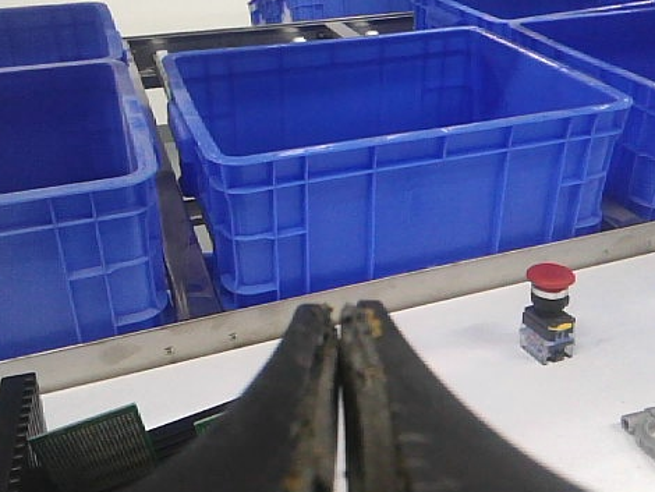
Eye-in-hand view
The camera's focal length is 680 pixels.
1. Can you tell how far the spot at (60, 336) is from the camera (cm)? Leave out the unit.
58.6
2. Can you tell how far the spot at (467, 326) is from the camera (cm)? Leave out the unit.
64.3
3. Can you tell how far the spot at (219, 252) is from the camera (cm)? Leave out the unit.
63.6
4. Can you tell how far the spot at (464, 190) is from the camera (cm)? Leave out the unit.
65.1
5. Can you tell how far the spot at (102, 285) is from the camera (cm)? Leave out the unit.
57.3
